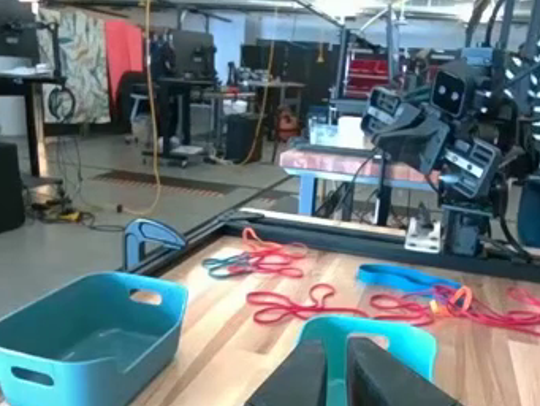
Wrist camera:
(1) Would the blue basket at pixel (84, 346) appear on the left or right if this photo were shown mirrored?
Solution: right
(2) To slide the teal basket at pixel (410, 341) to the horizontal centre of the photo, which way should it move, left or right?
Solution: left
